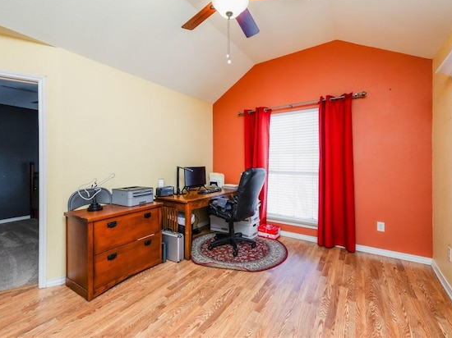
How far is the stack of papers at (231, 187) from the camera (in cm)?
370.6
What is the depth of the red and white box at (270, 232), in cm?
334.4
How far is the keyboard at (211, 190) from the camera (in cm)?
337.3
